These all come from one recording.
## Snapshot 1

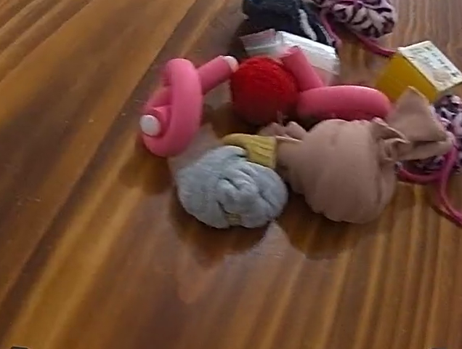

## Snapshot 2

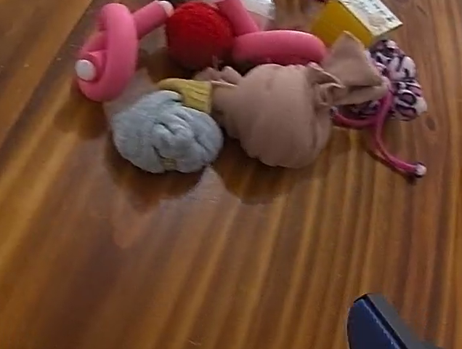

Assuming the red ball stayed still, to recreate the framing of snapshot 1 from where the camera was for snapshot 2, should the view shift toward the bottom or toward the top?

toward the top

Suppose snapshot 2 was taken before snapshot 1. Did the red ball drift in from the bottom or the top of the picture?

the top

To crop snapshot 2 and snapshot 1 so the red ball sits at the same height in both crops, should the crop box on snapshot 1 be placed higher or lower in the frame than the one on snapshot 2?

lower

